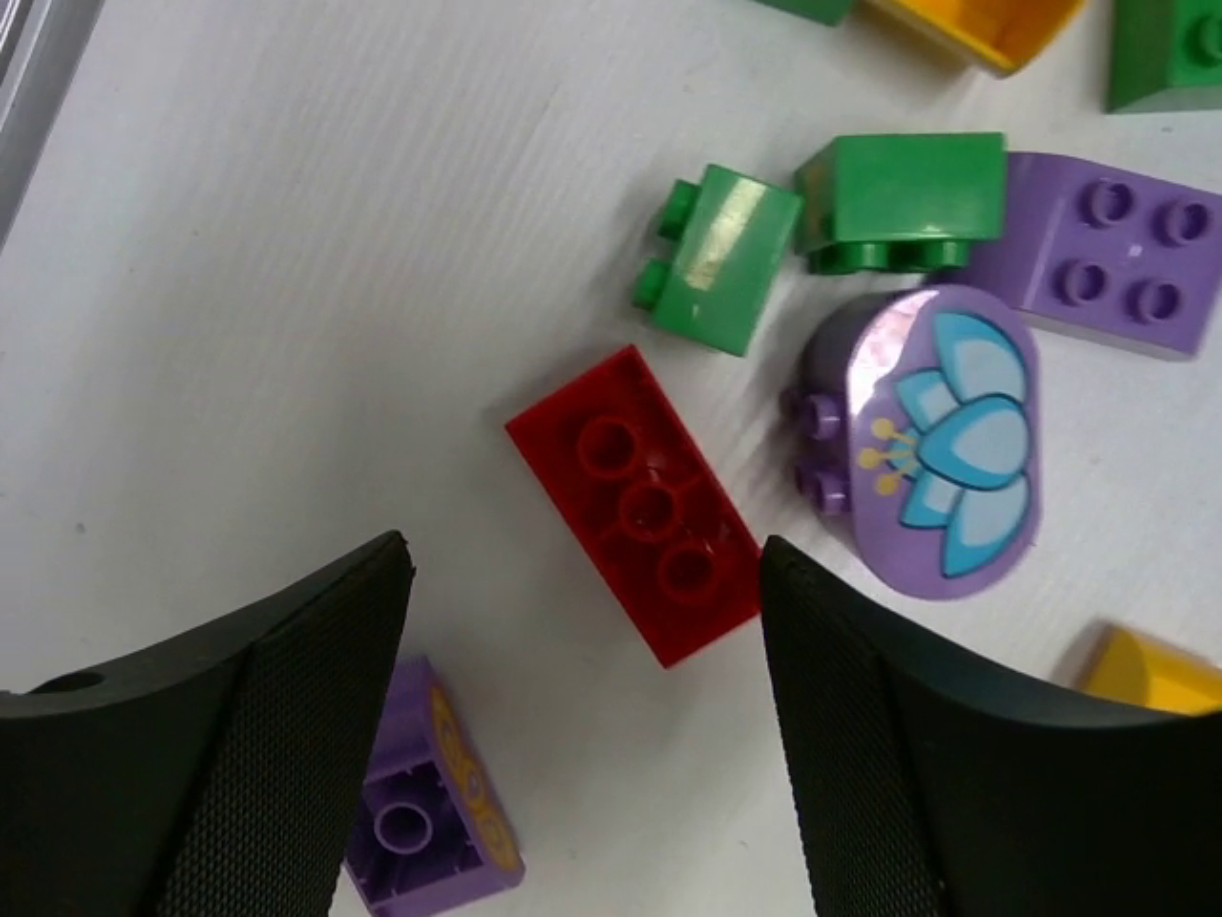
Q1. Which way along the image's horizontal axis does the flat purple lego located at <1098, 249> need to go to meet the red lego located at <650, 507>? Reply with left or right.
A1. Left

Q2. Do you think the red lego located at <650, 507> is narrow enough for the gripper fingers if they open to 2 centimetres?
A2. No

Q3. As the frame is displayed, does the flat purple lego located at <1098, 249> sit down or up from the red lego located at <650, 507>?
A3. Up

